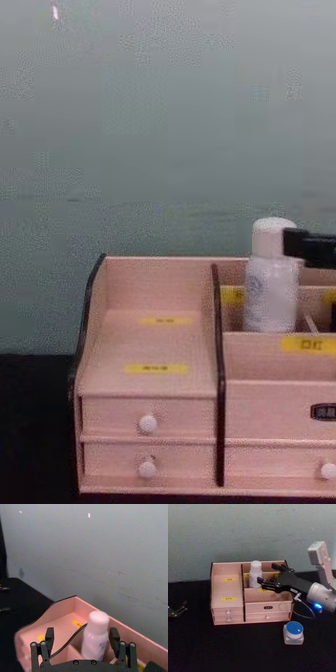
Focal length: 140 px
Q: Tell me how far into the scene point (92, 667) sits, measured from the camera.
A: 0.099 metres
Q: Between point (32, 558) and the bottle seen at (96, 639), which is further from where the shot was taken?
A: point (32, 558)
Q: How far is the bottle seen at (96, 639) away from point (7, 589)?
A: 0.309 metres
